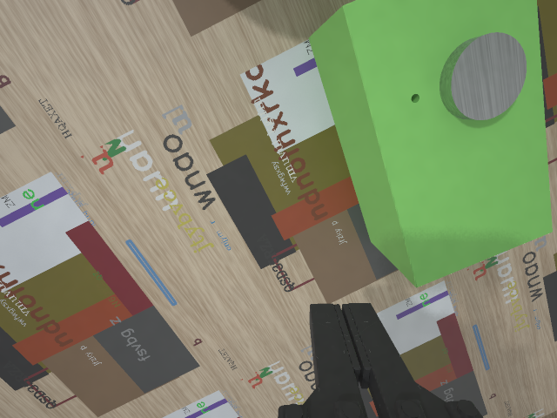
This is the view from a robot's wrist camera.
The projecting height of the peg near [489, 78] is 0.3 inches.
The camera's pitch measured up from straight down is 20 degrees.
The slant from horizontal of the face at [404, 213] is 0 degrees.
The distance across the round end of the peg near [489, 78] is 1.4 inches.
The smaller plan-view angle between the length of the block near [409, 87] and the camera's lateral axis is 69 degrees.
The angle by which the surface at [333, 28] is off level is 90 degrees.
